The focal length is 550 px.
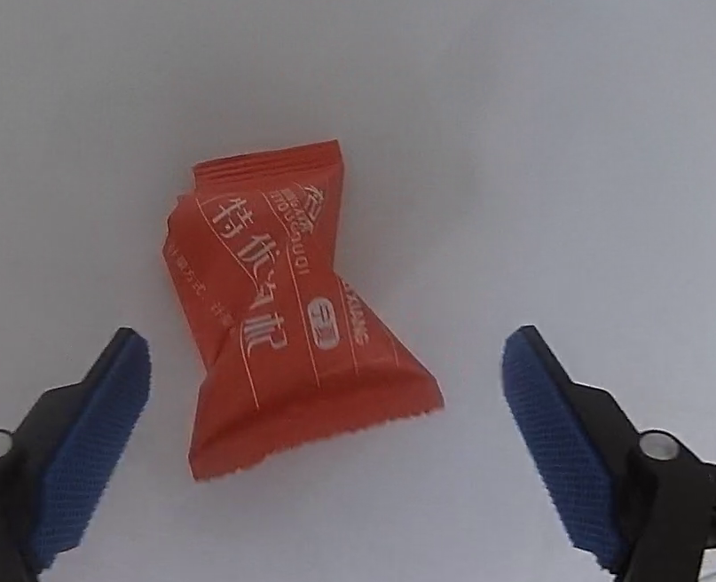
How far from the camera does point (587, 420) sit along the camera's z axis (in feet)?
0.27

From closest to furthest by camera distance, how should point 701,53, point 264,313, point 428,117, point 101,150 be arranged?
point 264,313
point 101,150
point 428,117
point 701,53

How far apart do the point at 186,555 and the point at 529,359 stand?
9.6 centimetres

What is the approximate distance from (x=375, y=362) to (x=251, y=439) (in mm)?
28

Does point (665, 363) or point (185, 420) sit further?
point (665, 363)

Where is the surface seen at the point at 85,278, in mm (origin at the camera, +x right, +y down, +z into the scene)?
(-65, -1, 121)

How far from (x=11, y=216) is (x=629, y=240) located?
176 mm

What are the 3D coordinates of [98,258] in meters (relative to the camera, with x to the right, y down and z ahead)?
(-0.062, -0.006, 0.121)

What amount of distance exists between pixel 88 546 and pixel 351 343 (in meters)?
0.09

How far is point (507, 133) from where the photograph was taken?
0.15 metres

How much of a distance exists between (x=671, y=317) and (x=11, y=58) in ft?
0.70

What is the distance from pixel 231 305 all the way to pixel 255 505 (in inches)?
2.25

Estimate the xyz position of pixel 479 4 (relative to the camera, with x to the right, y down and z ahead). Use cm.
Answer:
(3.9, -8.5, 14.8)

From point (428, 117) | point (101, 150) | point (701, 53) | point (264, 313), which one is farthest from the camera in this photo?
point (701, 53)

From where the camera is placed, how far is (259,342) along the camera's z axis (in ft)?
0.33

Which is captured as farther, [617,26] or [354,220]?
[617,26]

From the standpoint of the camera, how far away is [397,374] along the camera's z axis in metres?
0.11

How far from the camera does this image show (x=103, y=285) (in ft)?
0.40

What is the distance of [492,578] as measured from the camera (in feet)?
0.47

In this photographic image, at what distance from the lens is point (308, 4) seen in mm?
135

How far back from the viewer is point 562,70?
0.15 m

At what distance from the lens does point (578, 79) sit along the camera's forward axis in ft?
0.51

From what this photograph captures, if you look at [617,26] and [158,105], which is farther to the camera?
[617,26]
